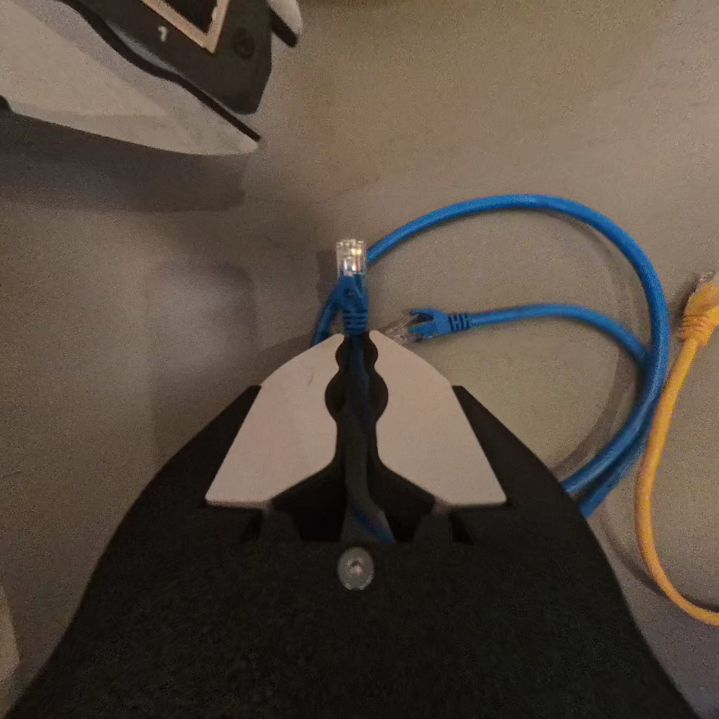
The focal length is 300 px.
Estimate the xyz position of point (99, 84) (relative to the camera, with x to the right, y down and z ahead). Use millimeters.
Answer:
(-62, -65, 72)

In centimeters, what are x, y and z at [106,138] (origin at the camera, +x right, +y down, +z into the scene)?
(-12.3, -10.7, 14.6)

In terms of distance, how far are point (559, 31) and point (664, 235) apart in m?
0.118

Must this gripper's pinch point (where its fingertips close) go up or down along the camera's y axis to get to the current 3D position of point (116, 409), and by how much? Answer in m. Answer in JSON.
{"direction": "down", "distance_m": 0.034}

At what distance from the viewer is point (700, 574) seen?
153 millimetres

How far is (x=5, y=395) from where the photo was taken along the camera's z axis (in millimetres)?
143

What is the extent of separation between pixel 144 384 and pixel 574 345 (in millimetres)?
214

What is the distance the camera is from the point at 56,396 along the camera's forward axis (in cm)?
14.4

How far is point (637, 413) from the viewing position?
5.67 inches

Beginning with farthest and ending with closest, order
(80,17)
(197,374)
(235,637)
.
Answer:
(197,374)
(80,17)
(235,637)

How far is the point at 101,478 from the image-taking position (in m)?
0.144

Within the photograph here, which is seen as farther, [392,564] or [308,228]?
[308,228]

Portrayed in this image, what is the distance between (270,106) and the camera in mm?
150

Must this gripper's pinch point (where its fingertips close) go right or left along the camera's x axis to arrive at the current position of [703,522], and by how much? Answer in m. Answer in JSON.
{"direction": "right", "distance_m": 0.176}

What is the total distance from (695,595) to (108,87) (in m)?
0.306

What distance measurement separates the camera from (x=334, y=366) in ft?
0.340

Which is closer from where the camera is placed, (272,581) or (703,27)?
(272,581)

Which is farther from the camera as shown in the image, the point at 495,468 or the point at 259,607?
the point at 495,468

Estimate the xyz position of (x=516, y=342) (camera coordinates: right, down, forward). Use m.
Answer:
(0.079, -0.009, 0.153)

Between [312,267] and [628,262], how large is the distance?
0.531ft

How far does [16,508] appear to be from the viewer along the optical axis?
142 mm

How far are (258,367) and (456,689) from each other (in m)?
0.132

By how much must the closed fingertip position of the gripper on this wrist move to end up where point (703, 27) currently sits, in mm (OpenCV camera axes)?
(180, -163, 14)

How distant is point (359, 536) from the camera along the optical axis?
148mm

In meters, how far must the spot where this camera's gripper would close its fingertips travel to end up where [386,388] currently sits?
0.053

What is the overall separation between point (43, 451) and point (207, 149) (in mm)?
158

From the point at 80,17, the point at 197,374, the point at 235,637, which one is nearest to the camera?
the point at 235,637
